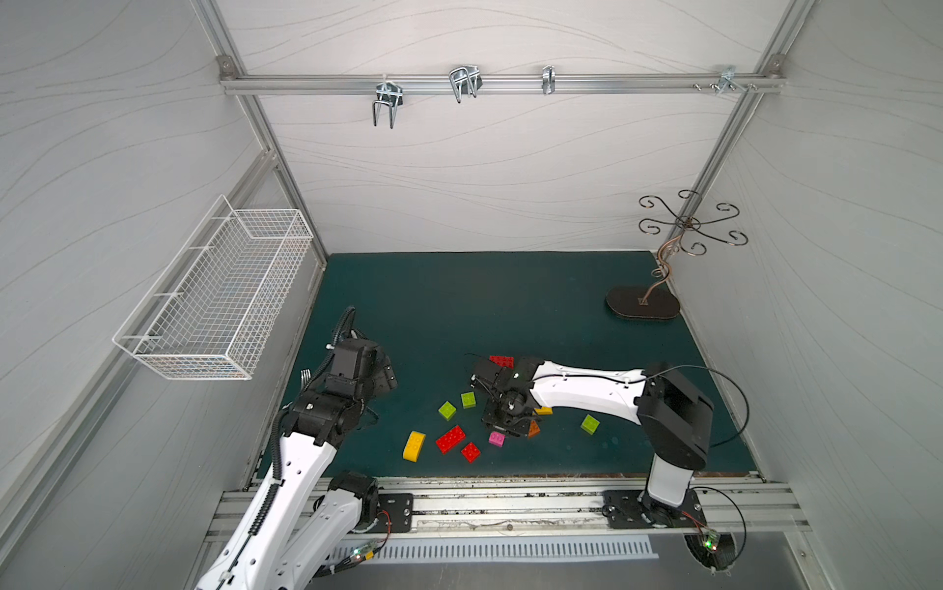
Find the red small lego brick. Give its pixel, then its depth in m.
(471, 452), 0.813 m
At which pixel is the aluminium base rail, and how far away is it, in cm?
(455, 506), 76.2 cm
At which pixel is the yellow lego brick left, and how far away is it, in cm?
(416, 440), 83.2 cm
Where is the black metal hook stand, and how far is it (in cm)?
(630, 301), 110.0 cm
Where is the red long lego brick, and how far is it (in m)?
(448, 442), 0.826 m
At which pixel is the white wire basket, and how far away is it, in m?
(213, 309), 0.699 m
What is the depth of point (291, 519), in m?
0.442
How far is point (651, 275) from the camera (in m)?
1.006
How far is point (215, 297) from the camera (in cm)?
71.6
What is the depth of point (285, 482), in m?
0.445
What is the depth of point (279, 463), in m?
0.449
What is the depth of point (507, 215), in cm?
116.2
